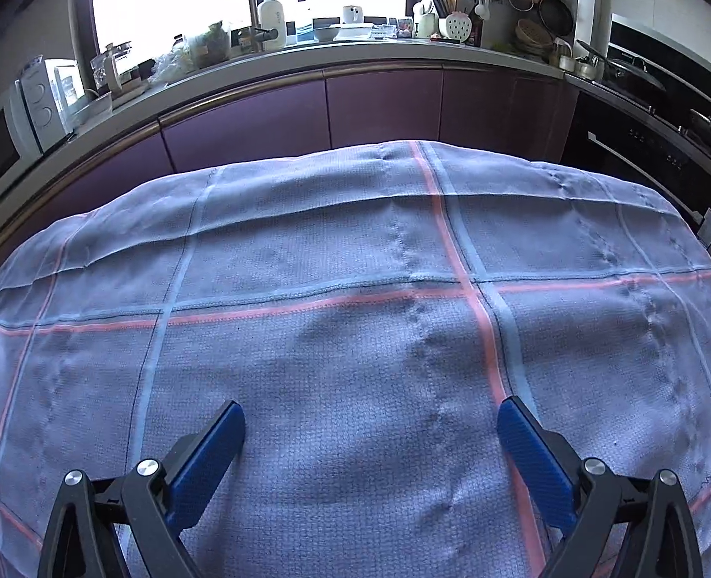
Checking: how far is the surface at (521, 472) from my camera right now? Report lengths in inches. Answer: Close to 3.0 inches.
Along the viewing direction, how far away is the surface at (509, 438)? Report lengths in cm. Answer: Depth: 8.9 centimetres.
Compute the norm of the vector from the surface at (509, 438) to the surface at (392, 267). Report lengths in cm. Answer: Roughly 9.8 centimetres.
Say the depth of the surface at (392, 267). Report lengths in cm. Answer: Maybe 15.5 centimetres.
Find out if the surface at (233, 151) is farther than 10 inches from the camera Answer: yep
